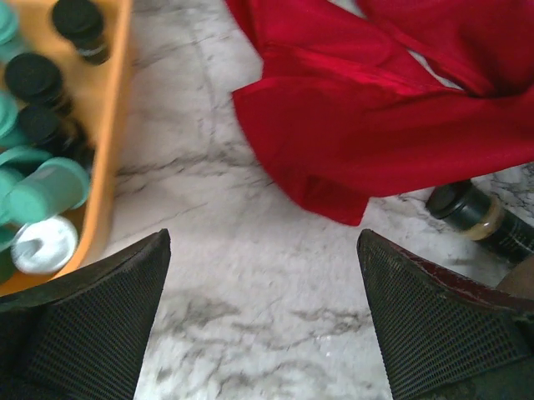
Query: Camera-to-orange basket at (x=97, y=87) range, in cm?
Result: 26.0 cm
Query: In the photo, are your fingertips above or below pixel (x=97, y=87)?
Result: Below
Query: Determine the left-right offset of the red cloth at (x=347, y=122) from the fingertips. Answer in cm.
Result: Right 6.9 cm
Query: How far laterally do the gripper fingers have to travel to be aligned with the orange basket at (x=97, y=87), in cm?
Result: Left 13.2 cm
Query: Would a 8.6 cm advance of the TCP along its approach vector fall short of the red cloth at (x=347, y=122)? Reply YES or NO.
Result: YES
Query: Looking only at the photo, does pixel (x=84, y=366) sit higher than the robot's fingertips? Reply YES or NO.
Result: NO
